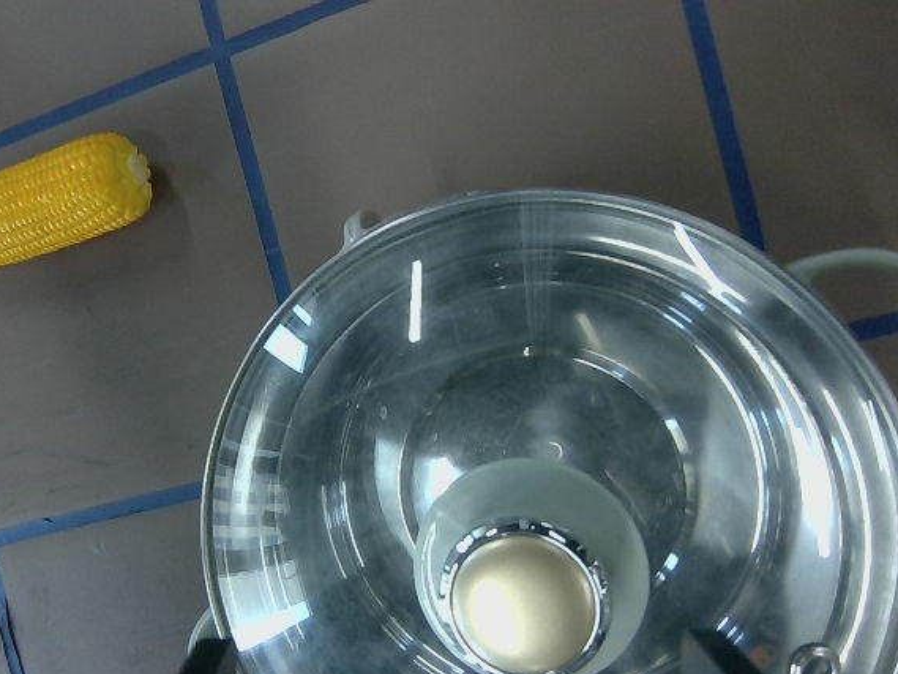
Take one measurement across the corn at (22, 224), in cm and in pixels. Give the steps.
True size: about 4.7 cm
Edges: (3, 171), (33, 255)
Size in the image = sqrt((33 - 3)^2 + (255 - 171)^2) = 89 px
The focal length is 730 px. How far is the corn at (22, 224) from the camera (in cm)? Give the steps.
Depth = focal length * true size / size in the image = 730 * 4.7 / 89 = 38.6 cm
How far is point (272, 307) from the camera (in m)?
0.41
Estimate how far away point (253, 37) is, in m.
0.40
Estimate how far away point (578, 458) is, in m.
0.34
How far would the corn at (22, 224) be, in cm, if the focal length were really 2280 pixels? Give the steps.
Depth = focal length * true size / size in the image = 2280 * 4.7 / 89 = 120.4 cm
